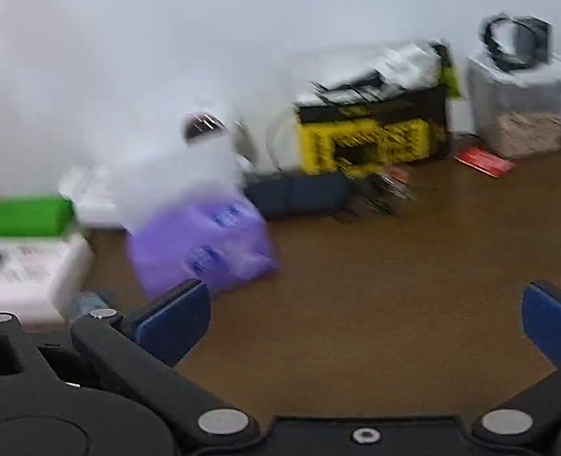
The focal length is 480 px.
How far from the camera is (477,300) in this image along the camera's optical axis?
41.9 centimetres

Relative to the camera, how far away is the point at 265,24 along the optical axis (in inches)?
23.47

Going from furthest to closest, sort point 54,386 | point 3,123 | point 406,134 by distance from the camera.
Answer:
1. point 3,123
2. point 406,134
3. point 54,386

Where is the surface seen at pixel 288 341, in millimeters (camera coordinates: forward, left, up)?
(434, -5, -103)

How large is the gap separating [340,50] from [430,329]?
1.274 ft

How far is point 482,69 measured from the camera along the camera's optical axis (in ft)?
1.826

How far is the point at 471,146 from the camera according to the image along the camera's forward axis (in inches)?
24.93

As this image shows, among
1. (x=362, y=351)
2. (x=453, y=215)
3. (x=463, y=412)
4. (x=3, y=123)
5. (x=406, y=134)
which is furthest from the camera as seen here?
(x=3, y=123)

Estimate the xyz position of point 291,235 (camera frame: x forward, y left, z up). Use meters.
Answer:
(0.567, -0.013, -0.009)

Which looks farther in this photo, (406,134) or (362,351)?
(406,134)

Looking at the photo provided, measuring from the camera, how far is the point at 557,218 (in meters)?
0.476

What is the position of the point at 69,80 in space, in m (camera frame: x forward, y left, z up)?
(0.637, 0.315, 0.201)

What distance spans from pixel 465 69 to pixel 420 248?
11.21 inches

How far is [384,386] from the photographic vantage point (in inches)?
14.51

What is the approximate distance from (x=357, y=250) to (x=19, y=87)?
55.1 centimetres

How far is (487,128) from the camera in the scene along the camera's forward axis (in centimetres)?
60.5

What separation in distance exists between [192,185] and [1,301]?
11.42 inches

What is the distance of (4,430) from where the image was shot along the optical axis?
0.189ft

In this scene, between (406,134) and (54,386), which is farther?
(406,134)

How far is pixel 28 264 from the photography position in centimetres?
56.5

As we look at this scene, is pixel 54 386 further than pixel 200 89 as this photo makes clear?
No

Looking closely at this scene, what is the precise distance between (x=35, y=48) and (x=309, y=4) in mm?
403

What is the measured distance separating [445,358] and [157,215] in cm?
29.8
